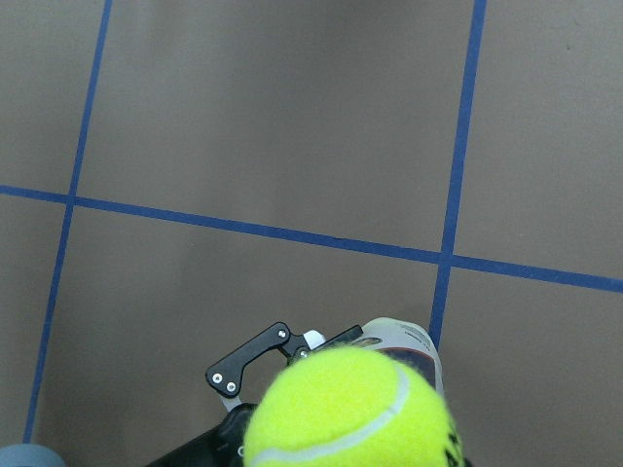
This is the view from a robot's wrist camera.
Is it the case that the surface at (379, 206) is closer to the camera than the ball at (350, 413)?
no
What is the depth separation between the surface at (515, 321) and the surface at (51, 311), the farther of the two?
about 0.132 m
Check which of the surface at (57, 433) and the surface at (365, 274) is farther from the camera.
the surface at (57, 433)
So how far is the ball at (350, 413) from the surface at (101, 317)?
about 0.427 m
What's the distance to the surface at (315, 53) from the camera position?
about 0.428 m
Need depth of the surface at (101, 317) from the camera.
about 0.473 m
